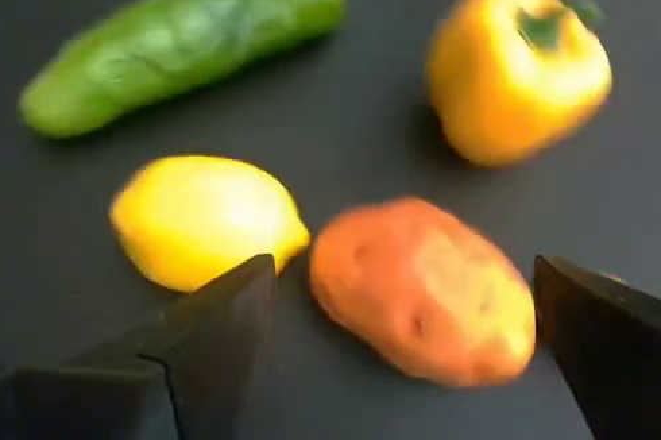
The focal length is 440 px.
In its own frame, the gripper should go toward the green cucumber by 0.090 m left and 0.057 m up.
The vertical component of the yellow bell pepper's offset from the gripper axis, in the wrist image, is 0.043 m up.
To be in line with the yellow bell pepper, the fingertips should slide 0.051 m right.
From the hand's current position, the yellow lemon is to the left.
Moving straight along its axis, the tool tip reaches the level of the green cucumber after 0.105 m.
